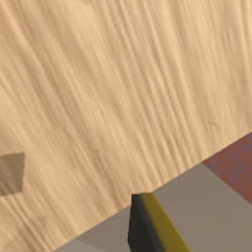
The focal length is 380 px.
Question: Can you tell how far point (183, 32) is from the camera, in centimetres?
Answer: 13.3 centimetres.

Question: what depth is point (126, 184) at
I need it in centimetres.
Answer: 15.4 centimetres.

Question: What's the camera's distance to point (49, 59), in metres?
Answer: 0.114 metres.

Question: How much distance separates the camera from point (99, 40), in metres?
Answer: 0.120 metres.

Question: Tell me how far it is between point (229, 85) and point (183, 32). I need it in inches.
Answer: 1.3 inches.

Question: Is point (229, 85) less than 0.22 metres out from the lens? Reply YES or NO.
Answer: YES.

